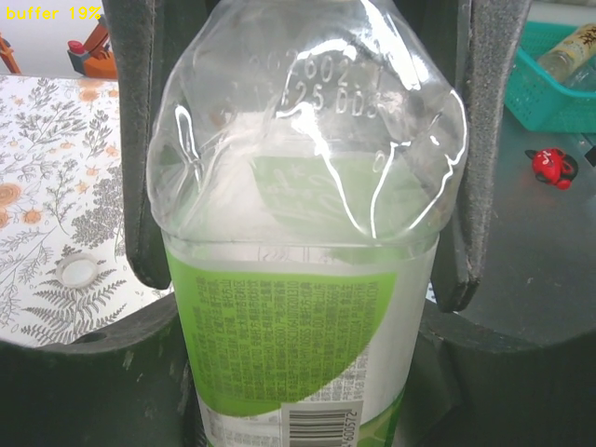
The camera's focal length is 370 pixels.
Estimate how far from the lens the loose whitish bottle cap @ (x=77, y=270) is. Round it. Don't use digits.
Sixteen inches
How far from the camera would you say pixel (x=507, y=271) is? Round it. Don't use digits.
Nineteen inches
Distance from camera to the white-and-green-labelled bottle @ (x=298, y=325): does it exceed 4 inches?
No
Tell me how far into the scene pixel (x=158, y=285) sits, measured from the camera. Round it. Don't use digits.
Three inches
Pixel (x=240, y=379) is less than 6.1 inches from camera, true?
Yes
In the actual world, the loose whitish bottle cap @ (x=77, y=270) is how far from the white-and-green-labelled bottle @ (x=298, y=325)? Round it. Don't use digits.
Seventeen inches
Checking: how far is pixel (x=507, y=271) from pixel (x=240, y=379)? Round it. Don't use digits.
Twenty inches
